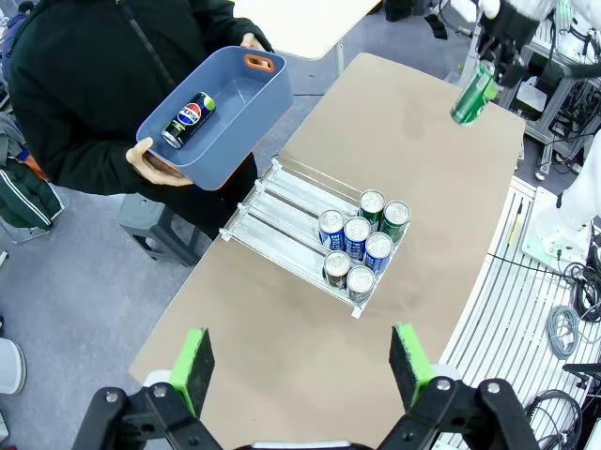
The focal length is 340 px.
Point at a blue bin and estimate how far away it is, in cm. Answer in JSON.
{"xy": [238, 77], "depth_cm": 69.4}
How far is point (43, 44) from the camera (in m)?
0.412
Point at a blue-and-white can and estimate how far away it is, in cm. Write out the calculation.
Position in the image: (378, 244)
Opposite edges: (366, 253), (391, 253)
Size in pixels = 391 - 366 = 25 px
Physical size: about 4.7 cm
Distance from the camera = focal length * physical size / size in pixels = 340 * 4.7 / 25 = 63.9 cm
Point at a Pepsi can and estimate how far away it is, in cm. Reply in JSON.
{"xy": [358, 227], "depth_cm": 63.5}
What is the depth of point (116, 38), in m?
0.506
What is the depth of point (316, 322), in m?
0.713
